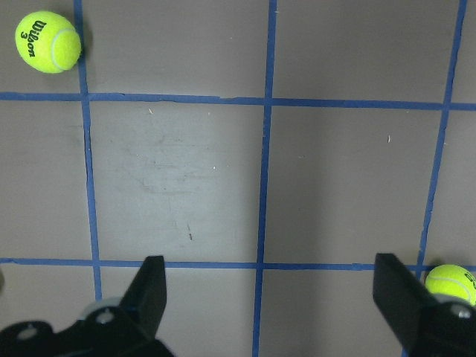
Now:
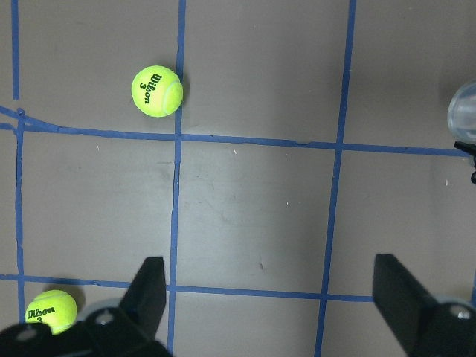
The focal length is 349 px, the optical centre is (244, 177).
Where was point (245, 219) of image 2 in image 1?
[169, 186]
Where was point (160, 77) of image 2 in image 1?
[43, 24]
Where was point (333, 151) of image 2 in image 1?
[262, 107]
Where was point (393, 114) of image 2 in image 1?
[326, 62]
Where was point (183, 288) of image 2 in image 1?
[107, 262]
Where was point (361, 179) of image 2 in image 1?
[295, 138]
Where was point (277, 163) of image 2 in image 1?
[199, 123]
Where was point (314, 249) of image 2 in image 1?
[246, 216]
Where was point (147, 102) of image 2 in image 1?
[32, 55]
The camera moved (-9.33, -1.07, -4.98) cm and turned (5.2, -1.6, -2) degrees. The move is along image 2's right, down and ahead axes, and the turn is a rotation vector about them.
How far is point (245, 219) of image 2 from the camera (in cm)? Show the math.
In image 1: (169, 186)
Lens distortion: small
Without the rotation = (169, 186) rotated by (-5.2, 1.6, 2) degrees = (178, 215)
Shift in x = 178 - 245 = -67 px
Pixels from centre = 178 - 244 = -66 px
Depth = (focal length * move right - pixels from centre * move ahead) / shift = (349 * (-9.33) - (-66) * (-4.98)) / (-67) = (-3256.17 - 328.68) / (-67) = -3584.85 / (-67) = 53.5 cm
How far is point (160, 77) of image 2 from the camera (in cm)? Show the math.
In image 1: (43, 24)
Lens distortion: small
Without the rotation = (43, 24) rotated by (-5.2, 1.6, 2) degrees = (67, 56)
Shift in x = 67 - 160 = -93 px
Pixels from centre = 67 - 244 = -177 px
Depth = (focal length * move right - pixels from centre * move ahead) / shift = (349 * (-9.33) - (-177) * (-4.98)) / (-93) = (-3256.17 - 881.46) / (-93) = -4137.63 / (-93) = 44.5 cm
